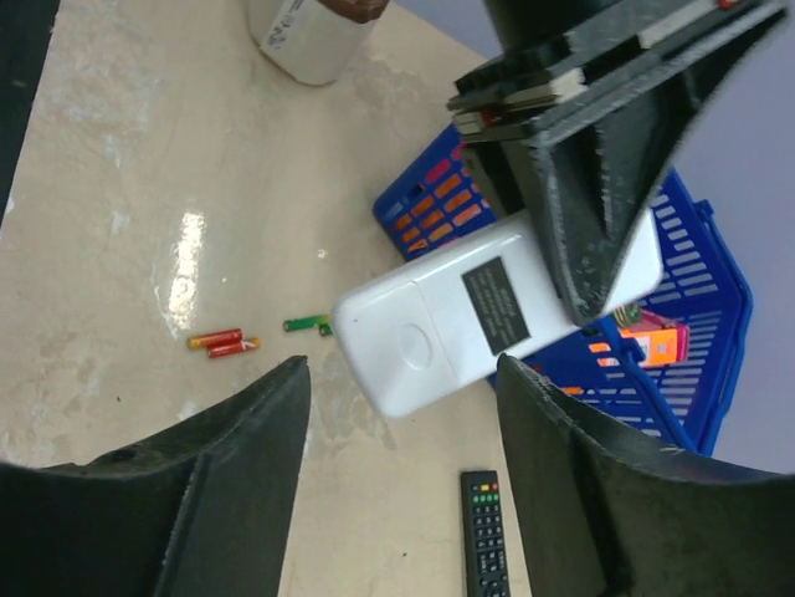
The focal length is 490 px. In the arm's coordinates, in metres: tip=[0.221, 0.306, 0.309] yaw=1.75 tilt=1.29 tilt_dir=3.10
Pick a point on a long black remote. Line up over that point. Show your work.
Long black remote: pixel (485, 537)
Where the gripper would land: (176, 432)
Offset right in the image ≈ 0.307 m
Offset up in the image ≈ -0.091 m
Image right, in the arm's axes = (cos(yaw), sin(yaw)) = (cos(1.75), sin(1.75)) = (-0.178, 0.984)
Image up, in the arm's axes = (-sin(yaw), cos(yaw)) = (-0.984, -0.178)
Move = offset right × image right + offset up × image up = 0.307 × (-0.178, 0.984) + (-0.091) × (-0.984, -0.178) = (0.035, 0.318) m
Goal = tip + move = (0.221, 0.306) + (0.035, 0.318) = (0.256, 0.624) m
Distance to move = √(0.035² + 0.318²) = 0.320 m
Lined up to begin with (within 0.02 m)? 0.320 ≥ 0.02, so no
